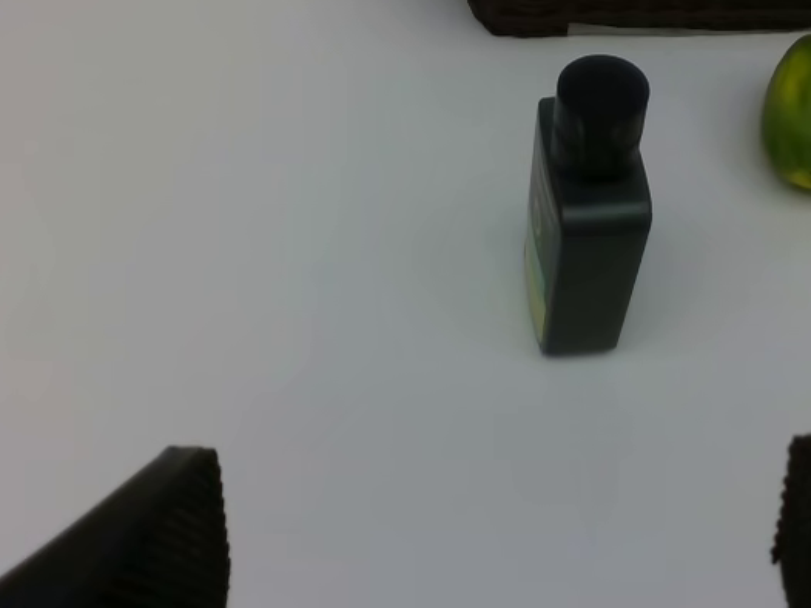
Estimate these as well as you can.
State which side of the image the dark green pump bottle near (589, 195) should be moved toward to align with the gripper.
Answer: Left.
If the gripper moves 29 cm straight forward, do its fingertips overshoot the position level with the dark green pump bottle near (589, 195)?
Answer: Yep.
